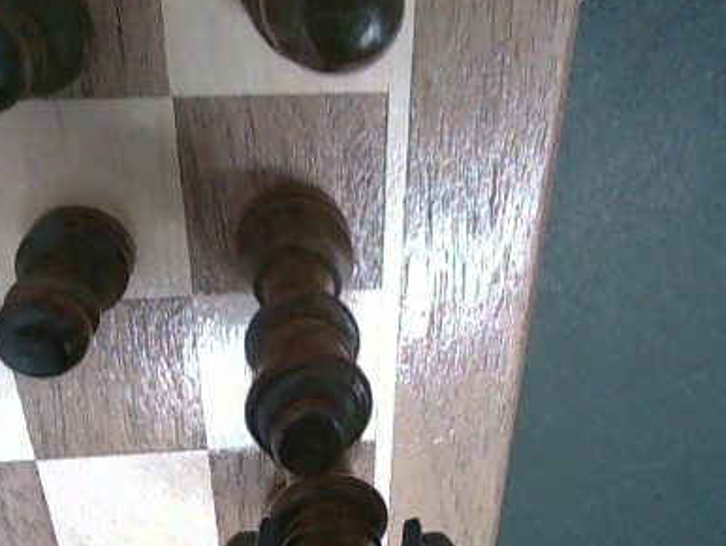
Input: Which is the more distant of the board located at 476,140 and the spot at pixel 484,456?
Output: spot at pixel 484,456
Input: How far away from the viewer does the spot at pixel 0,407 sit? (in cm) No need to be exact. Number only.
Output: 12
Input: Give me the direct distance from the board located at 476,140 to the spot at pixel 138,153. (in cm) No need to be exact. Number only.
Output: 5
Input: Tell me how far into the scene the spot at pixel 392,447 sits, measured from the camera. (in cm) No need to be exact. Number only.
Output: 13
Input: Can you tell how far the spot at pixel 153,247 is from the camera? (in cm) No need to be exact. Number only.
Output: 11
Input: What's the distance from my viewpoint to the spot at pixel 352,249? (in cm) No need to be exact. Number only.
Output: 11
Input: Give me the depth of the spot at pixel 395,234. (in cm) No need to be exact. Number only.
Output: 11
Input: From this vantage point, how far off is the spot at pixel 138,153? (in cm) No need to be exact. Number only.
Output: 10
